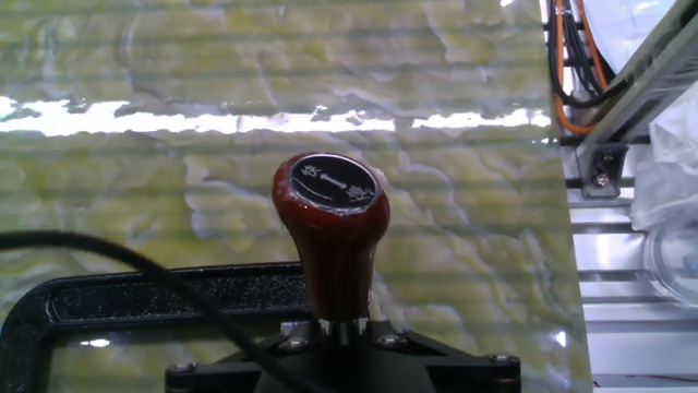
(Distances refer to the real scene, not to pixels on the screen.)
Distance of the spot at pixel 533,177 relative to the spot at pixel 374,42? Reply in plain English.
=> Roughly 19.6 cm in a straight line.
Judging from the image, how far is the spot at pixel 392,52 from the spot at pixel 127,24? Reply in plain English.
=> Straight line: 26.9 cm.
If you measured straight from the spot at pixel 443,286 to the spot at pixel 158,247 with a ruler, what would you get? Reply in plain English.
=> Just about 24.3 cm.
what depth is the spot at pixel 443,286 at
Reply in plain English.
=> Depth: 40.2 cm.
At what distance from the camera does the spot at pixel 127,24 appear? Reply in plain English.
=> Roughly 50.0 cm from the viewpoint.
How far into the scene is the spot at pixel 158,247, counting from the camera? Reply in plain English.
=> Somewhere near 42.5 cm.
